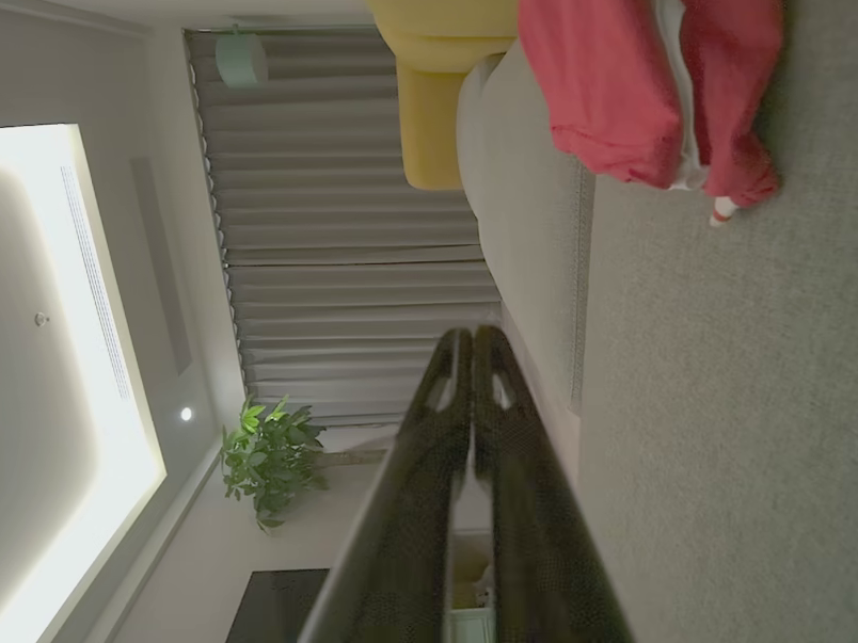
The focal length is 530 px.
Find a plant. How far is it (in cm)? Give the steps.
Position in the image: (270, 449)
Endpoints: (272, 410), (276, 526)
Size in pixels = sqrt((276 - 272)**2 + (526 - 410)**2) = 116 px
Physical size ~ 74.4 cm
Depth = focal length * physical size / size in pixels = 530 * 74.4 / 116 = 339.9 cm
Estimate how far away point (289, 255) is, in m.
3.823
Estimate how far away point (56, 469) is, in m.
2.724
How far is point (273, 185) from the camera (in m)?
3.638
